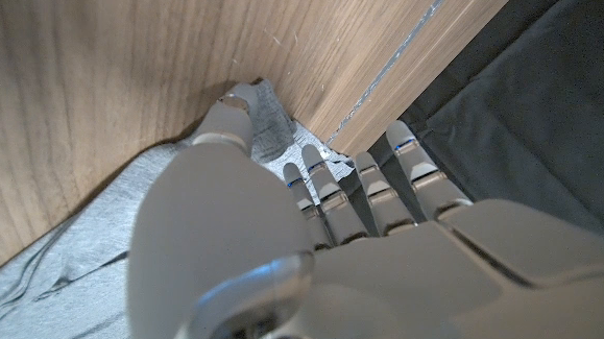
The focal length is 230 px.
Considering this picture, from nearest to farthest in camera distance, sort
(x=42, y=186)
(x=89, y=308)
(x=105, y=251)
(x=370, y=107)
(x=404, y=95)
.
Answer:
(x=42, y=186) < (x=105, y=251) < (x=89, y=308) < (x=370, y=107) < (x=404, y=95)

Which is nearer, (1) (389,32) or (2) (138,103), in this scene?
(2) (138,103)

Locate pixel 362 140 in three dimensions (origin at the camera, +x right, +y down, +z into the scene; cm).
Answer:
(11.8, -5.1, 46.7)

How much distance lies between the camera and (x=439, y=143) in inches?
19.22

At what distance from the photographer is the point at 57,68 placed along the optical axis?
8.0 centimetres

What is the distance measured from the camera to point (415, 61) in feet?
1.072

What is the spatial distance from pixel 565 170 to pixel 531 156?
4.5 cm

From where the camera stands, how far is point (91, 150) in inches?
4.30

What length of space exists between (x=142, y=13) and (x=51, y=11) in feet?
0.084

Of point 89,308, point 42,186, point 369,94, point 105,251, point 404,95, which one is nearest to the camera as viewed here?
point 42,186

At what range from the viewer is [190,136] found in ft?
0.479

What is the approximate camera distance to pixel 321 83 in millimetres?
210

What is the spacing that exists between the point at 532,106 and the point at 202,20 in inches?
20.39

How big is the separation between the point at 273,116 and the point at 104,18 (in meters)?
0.097

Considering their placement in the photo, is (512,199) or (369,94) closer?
(369,94)

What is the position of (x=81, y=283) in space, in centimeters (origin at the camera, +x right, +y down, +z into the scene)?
(-16.7, 7.9, 16.2)

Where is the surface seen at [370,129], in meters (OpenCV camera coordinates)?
(0.129, -0.067, 0.450)

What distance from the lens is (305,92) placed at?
0.202 meters

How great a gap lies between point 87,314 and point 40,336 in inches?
1.30

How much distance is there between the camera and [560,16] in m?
0.377

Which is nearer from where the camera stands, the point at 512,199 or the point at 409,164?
the point at 409,164

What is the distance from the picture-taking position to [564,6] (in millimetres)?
374

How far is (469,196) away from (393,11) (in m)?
0.406
